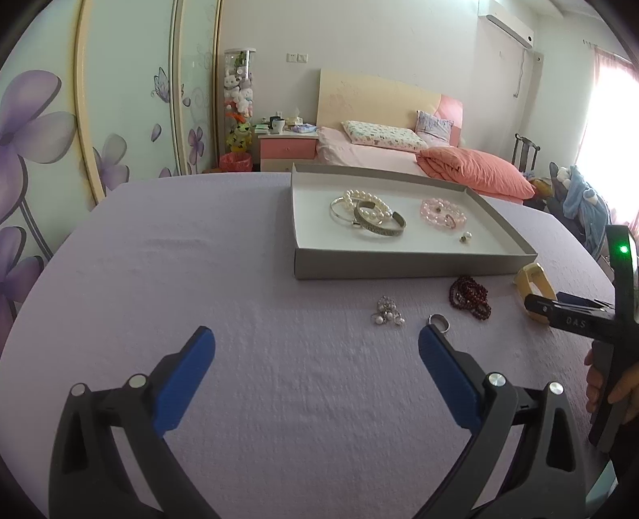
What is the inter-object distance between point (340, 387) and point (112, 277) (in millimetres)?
241

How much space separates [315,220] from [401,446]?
24.8 centimetres

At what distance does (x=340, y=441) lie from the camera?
120mm

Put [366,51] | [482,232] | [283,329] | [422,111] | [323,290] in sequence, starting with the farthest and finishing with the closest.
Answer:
1. [422,111]
2. [366,51]
3. [482,232]
4. [323,290]
5. [283,329]

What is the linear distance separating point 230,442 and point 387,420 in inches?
3.90

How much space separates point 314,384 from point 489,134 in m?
3.206

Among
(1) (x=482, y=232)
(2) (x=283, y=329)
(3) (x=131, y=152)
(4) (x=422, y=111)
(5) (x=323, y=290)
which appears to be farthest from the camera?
(4) (x=422, y=111)

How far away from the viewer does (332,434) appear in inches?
4.84

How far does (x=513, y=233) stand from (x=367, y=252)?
0.893ft

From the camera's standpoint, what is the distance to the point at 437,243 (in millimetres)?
286

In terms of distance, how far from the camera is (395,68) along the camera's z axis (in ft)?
5.460

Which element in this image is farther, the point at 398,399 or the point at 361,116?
the point at 361,116

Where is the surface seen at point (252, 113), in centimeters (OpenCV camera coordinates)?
(-57.2, -126.4, 181.9)

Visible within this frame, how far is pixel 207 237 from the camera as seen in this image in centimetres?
25.3

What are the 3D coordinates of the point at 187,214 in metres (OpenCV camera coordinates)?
(-0.169, -0.058, 0.284)

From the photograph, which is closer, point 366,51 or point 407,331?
point 407,331

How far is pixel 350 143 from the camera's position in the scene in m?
1.693

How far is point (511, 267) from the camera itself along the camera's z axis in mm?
245

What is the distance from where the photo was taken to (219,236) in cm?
25.6

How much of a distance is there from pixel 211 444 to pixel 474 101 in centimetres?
306.4

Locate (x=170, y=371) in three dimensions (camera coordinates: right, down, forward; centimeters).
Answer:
(-5.2, 3.9, 6.8)

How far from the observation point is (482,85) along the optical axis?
1.735m

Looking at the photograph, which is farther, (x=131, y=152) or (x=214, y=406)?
(x=131, y=152)
